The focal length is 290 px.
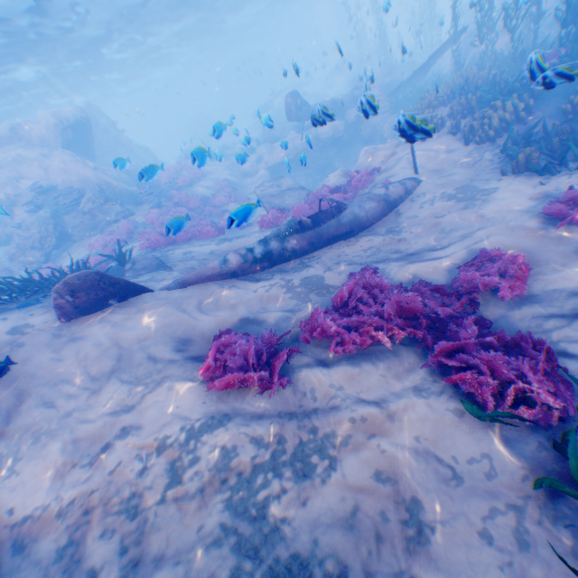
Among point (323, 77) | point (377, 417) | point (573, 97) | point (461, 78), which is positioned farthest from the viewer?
point (323, 77)

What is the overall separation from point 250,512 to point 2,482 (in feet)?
12.6

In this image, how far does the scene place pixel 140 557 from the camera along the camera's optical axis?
3.15 meters

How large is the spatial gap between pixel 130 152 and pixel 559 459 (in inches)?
1401

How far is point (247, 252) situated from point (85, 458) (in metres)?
5.10

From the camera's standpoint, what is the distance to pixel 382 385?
14.0 ft

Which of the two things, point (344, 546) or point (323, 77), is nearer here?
point (344, 546)

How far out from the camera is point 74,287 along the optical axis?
5984mm

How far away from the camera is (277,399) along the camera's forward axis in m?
4.34

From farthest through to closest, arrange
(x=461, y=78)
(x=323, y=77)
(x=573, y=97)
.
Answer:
(x=323, y=77) > (x=461, y=78) > (x=573, y=97)

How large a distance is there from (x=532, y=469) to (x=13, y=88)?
127 feet

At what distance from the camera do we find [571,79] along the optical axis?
4496 mm

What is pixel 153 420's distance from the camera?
4324 mm

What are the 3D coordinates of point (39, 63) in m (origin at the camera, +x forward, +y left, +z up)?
(22.61, 19.54, 17.63)

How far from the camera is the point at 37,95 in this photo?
93.7 ft

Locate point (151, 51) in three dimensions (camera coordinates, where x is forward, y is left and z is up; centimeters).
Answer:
(3272, 1559, 2694)

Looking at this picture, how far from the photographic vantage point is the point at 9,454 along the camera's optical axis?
14.6 ft

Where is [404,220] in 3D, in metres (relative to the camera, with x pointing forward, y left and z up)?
(8.10, -3.23, 1.91)

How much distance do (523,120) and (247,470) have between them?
39.5 feet

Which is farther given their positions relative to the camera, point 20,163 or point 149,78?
point 149,78

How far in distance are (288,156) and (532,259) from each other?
18667mm

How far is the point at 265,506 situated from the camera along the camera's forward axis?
11.0 feet

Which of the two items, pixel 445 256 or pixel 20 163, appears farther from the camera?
pixel 20 163
